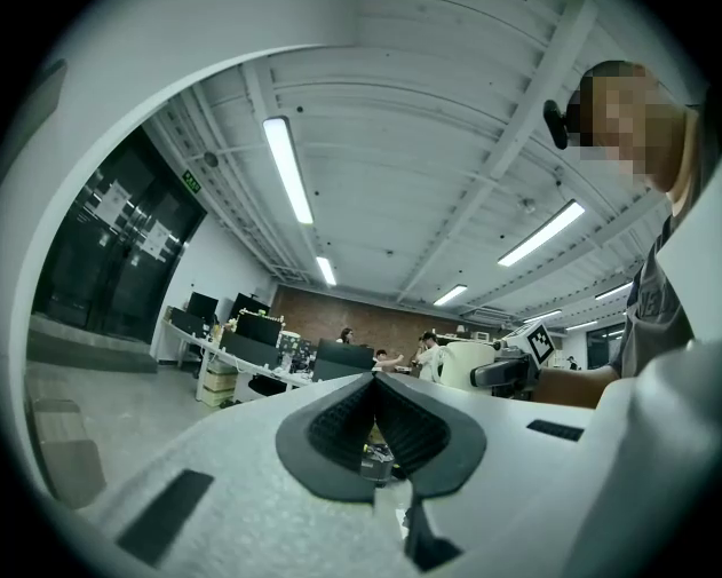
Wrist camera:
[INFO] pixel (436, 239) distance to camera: 238.5 cm
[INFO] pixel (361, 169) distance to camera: 163.0 cm
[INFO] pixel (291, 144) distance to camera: 104.9 cm
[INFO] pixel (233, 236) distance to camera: 325.8 cm
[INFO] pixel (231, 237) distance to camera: 319.7 cm
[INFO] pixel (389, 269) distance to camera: 365.5 cm
